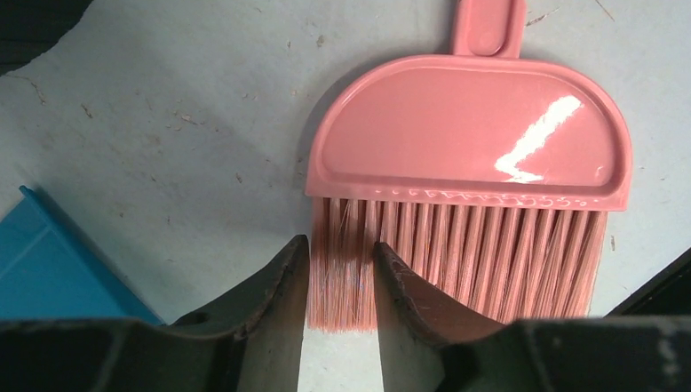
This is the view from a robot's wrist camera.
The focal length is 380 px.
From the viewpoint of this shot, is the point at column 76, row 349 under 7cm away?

Yes.

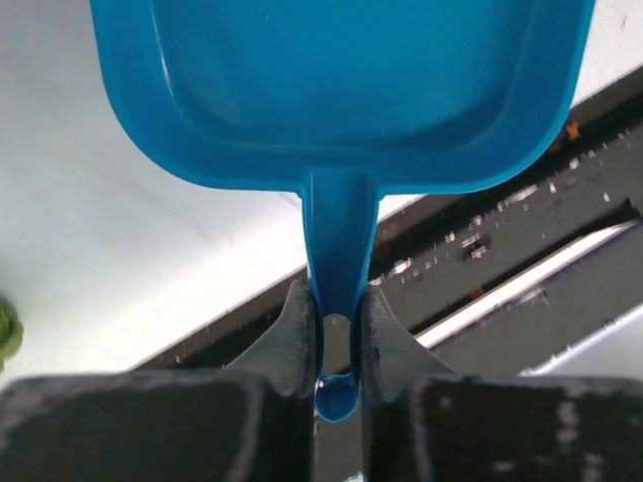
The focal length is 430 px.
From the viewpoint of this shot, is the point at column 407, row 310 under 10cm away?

No.

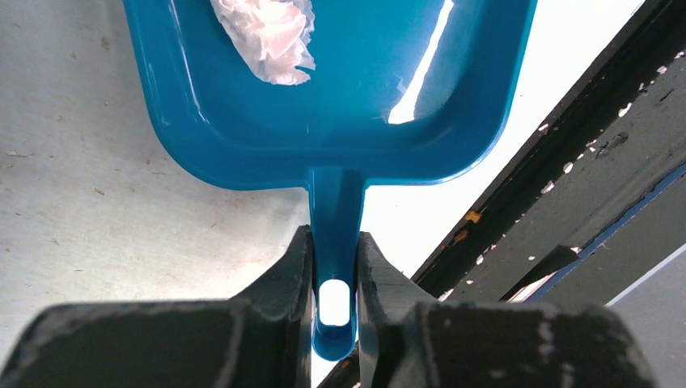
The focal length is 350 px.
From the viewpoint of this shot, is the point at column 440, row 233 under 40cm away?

Yes.

